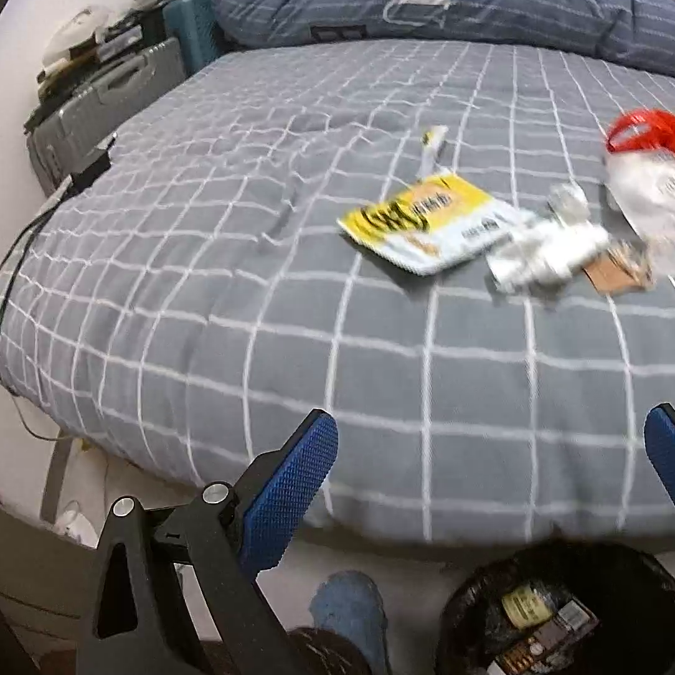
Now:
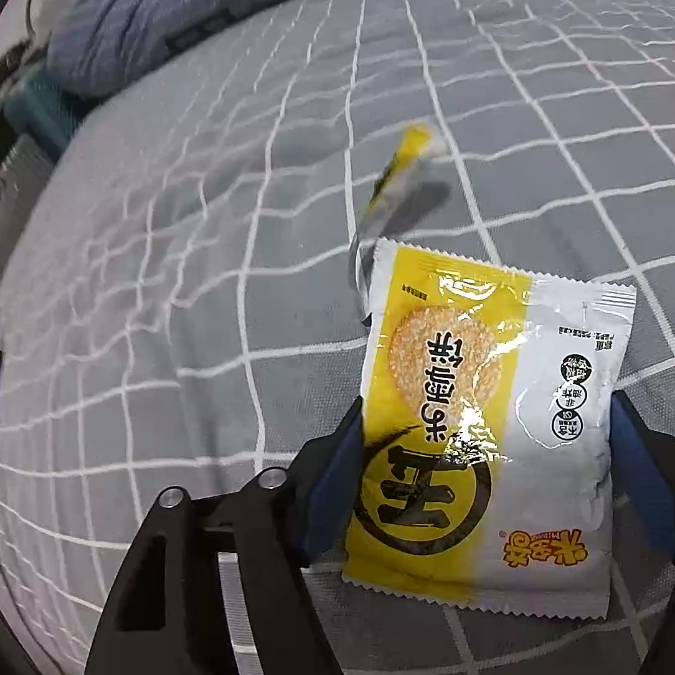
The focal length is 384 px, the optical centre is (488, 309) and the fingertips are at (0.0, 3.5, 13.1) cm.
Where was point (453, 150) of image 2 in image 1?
[458, 140]
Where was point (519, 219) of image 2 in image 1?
[474, 171]
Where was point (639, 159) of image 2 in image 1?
[550, 164]
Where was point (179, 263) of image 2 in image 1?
[304, 143]
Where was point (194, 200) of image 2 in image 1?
[320, 124]
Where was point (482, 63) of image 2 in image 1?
[500, 112]
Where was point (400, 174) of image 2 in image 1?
[428, 137]
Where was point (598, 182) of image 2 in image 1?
[519, 166]
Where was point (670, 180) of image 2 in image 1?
[559, 174]
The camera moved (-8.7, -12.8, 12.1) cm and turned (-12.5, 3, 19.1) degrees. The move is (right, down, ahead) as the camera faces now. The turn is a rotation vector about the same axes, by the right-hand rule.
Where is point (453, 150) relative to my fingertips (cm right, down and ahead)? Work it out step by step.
Match in image 1: (458, 140)
Lens distortion: too large to triangulate
Estimated depth ≈ 16.4 cm
Right of the camera ≈ -1.6 cm
Down from the camera ≈ -7.3 cm
Offset = (right, down, depth) - fingertips = (-1.6, -7.3, 16.4) - (0.0, 3.5, 13.1) = (-1.6, -10.8, 3.3) cm
Between the fingers? no
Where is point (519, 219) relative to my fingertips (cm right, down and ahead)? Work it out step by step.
Match in image 1: (474, 171)
Lens distortion: too large to triangulate
Estimated depth ≈ 14.5 cm
Right of the camera = (x - centre x) · depth / focal length = (519 - 488) · 14.5 / 384 = 1.2 cm
Down from the camera = (y - centre y) · depth / focal length = (219 - 309) · 14.5 / 384 = -3.4 cm
Offset = (right, down, depth) - fingertips = (1.2, -3.4, 14.5) - (0.0, 3.5, 13.1) = (1.2, -6.9, 1.4) cm
Between the fingers? no
